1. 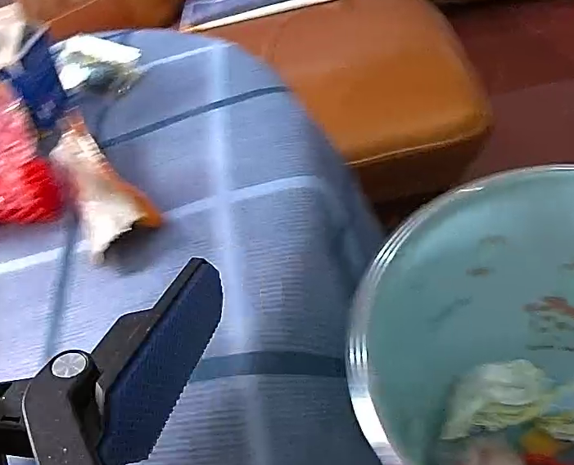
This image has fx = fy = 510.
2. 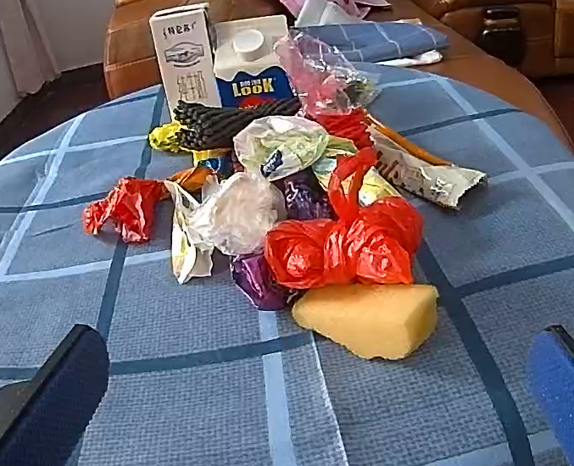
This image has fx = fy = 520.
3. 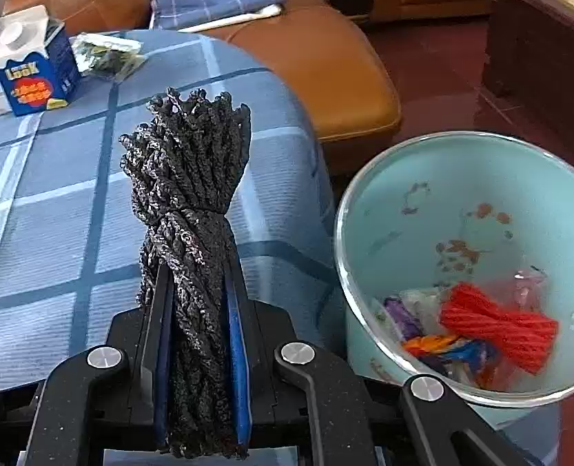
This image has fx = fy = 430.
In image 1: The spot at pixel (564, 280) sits 12 inches from the camera.
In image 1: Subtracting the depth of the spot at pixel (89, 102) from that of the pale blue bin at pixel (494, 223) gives -5 inches.
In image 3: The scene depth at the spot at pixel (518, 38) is 46 inches.
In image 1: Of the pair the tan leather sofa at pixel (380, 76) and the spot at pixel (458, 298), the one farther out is the tan leather sofa at pixel (380, 76).
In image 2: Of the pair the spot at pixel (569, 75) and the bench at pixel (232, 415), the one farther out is the spot at pixel (569, 75).
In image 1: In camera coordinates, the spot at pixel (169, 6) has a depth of 45 inches.
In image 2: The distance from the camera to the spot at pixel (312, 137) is 14 inches.
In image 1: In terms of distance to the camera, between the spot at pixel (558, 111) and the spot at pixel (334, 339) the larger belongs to the spot at pixel (558, 111).
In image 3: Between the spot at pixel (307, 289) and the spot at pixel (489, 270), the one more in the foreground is the spot at pixel (307, 289).
